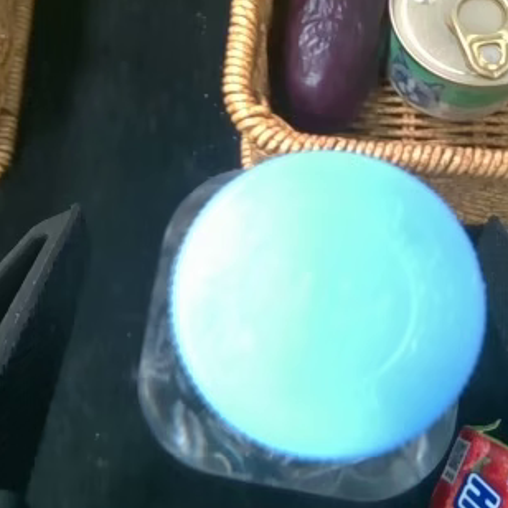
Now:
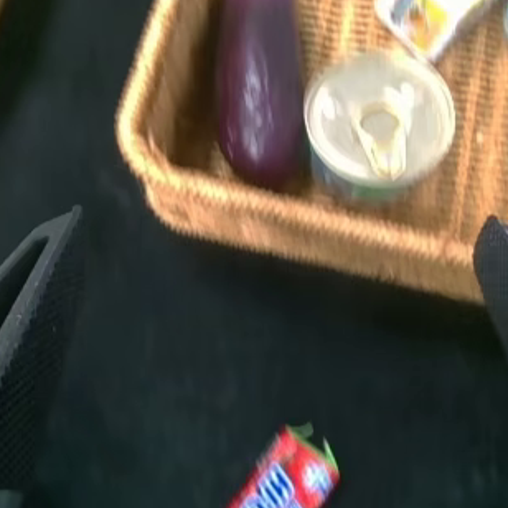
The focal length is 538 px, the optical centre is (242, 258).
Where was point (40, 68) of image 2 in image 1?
[92, 53]
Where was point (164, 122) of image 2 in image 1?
[264, 79]
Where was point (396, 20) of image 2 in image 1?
out of view
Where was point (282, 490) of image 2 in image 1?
[486, 503]
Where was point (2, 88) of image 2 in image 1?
[53, 83]
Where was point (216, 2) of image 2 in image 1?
out of view
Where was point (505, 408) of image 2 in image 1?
out of view
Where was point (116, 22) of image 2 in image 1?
out of view
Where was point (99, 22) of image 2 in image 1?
out of view
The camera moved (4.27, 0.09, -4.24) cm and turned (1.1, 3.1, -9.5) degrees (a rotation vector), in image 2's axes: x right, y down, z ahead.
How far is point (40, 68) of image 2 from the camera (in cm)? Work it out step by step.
Same point in image 1: (92, 53)
Lens distortion: small
Without the rotation = (92, 53) rotated by (-1.1, -3.1, 9.5) degrees = (97, 37)
Disparity in x = 97 − 40 = 57 px
Pixels from centre = 97 − 242 = -145 px
Depth = (focal length × move right − pixels from centre × move ahead) / disparity = (538 × 4.27 − (-145) × (-4.24)) / 57 = (2297.26 − 614.8) / 57 = 1682.46 / 57 = 29.5 cm
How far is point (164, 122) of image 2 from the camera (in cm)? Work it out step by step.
Same point in image 1: (264, 79)
Lens distortion: small
Without the rotation = (264, 79) rotated by (-1.1, -3.1, 9.5) degrees = (263, 94)
Disparity in x = 263 − 164 = 99 px
Pixels from centre = 263 − 242 = 21 px
Depth = (focal length × move right − pixels from centre × move ahead) / disparity = (538 × 4.27 − 21 × (-4.24)) / 99 = (2297.26 − (-89.04)) / 99 = 2386.3 / 99 = 24.1 cm
